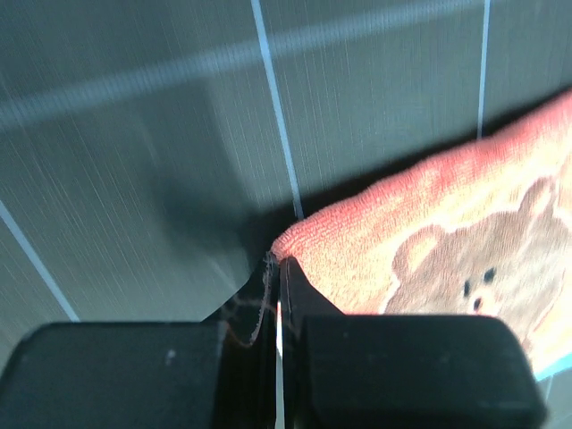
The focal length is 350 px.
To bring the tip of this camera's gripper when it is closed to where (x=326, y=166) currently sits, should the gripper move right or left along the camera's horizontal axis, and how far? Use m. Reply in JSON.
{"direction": "right", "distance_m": 0.021}

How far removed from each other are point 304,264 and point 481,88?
120 mm

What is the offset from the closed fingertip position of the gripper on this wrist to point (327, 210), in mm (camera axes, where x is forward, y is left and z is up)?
(2, -21, 21)

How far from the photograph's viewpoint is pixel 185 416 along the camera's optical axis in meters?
0.029

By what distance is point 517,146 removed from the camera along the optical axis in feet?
0.569

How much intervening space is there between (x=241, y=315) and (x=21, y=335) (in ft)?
0.369

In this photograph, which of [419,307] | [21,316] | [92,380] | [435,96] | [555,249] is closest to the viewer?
[92,380]

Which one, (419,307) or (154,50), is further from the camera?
(419,307)

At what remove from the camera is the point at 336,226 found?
152 mm

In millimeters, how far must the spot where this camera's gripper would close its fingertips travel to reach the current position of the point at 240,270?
22

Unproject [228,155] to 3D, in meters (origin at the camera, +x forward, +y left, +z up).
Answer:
(0.138, 0.023, 0.024)

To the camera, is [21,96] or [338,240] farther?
[338,240]

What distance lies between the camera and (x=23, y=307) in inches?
5.24

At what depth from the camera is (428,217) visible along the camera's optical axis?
0.561 feet

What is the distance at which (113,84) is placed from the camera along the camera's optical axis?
11.5cm

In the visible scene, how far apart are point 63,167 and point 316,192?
3.87 inches

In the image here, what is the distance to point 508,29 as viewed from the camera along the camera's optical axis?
160 millimetres

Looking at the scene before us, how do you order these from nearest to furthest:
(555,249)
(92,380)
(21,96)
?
(92,380), (21,96), (555,249)

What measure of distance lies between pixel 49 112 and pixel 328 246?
11.4 centimetres

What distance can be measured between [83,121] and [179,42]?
1.63 inches

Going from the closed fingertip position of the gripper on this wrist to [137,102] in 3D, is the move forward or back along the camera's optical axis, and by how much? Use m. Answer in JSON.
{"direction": "back", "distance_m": 0.030}

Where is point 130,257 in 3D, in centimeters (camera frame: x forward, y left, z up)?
(14.0, 6.3, -1.7)

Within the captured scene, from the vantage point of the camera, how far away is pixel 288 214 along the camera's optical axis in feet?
0.517

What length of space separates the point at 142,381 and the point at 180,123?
11.1 centimetres

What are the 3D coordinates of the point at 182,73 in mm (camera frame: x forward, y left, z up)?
(121, 36, 49)

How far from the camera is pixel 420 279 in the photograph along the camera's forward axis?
0.191 meters

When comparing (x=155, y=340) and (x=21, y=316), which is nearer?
(x=155, y=340)
